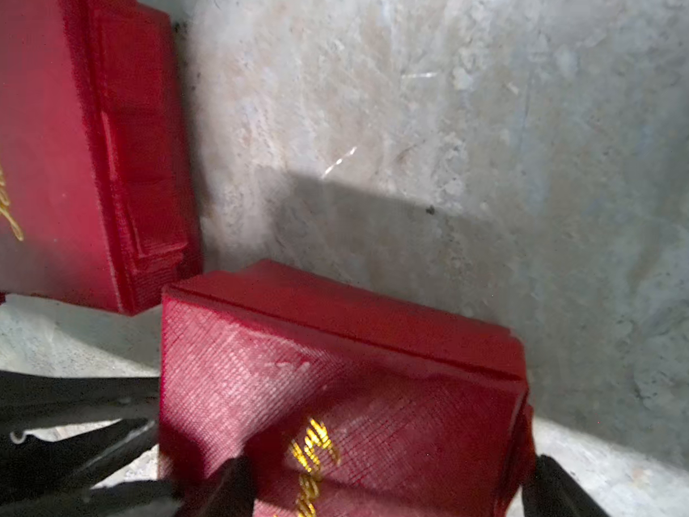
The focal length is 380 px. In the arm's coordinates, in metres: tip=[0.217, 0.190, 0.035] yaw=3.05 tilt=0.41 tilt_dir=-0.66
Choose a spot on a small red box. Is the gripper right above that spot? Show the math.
Small red box: at (32, 58)
Spot straight below the gripper: (383, 480)
Error right in the image ≈ -0.096 m
Error up in the image ≈ 0.096 m
Image right, in the arm's axes = (cos(yaw), sin(yaw)) = (cos(3.05), sin(3.05)) = (-0.996, 0.091)
Image up, in the arm's axes = (-sin(yaw), cos(yaw)) = (-0.091, -0.996)
Move = error right × image right + error up × image up = -0.096 × (-0.996, 0.091) + 0.096 × (-0.091, -0.996) = (0.087, -0.104) m
New position = tip + move = (0.217, 0.190) + (0.087, -0.104) = (0.304, 0.086) m
Length of the move = √(0.087² + (-0.104)²) = 0.136 m
Lined up (within 0.02 m)? 0.136 ≥ 0.02, so no
